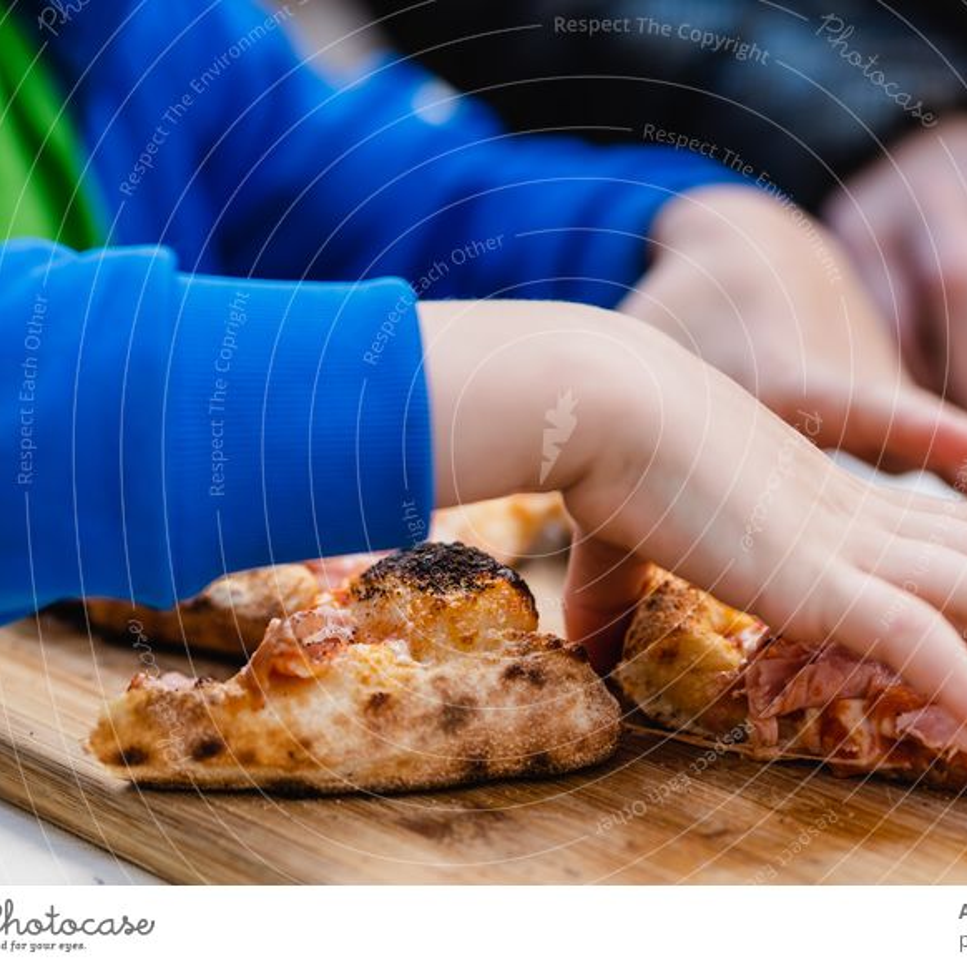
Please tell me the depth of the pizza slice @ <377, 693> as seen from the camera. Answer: 41.6 centimeters
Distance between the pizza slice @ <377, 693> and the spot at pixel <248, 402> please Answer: 6.6 centimeters
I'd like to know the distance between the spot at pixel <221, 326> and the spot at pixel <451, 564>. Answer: 7.5 centimeters
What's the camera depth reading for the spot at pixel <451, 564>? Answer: 44.6 centimeters
